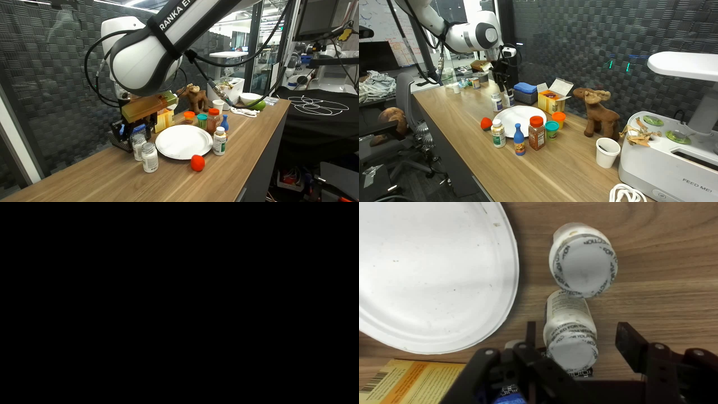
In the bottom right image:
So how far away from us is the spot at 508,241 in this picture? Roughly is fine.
About 7 inches.
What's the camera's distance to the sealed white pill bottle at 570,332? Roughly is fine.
Its depth is about 6 inches.
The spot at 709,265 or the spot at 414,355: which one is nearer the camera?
Pretty sure it's the spot at 709,265.
